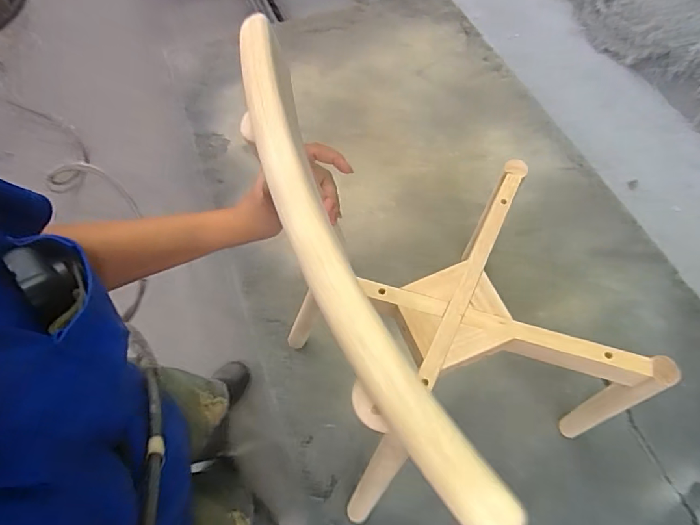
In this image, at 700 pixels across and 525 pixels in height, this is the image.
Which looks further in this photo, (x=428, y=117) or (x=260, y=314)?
(x=428, y=117)

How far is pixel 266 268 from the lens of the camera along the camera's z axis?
114.9 centimetres

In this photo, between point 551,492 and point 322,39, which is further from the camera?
point 322,39

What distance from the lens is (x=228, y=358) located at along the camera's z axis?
4.518 feet

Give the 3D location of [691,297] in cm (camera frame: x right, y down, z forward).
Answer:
(83.4, 8.4, 110.0)

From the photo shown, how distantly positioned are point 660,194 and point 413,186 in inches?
45.55

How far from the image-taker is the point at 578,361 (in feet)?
2.069

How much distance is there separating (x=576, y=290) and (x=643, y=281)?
162mm

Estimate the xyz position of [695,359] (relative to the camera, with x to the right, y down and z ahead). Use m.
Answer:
(0.763, 0.213, 0.997)

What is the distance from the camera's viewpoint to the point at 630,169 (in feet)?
5.771

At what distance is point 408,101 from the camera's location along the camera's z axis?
53.87 inches

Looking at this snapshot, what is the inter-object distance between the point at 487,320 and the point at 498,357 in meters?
0.414

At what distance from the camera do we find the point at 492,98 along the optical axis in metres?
1.407

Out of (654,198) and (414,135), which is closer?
(414,135)

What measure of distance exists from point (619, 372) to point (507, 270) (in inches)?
20.97

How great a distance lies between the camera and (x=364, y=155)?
49.61 inches

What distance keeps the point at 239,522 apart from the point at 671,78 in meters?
2.186

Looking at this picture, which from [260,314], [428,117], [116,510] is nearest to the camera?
[116,510]

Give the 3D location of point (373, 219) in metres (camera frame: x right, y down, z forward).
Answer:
(0.061, -0.114, 1.183)

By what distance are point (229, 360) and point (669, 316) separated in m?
1.159

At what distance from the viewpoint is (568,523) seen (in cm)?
88.4

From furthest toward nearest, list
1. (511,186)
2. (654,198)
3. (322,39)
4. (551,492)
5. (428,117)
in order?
(654,198)
(322,39)
(428,117)
(551,492)
(511,186)

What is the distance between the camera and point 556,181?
124.1 centimetres
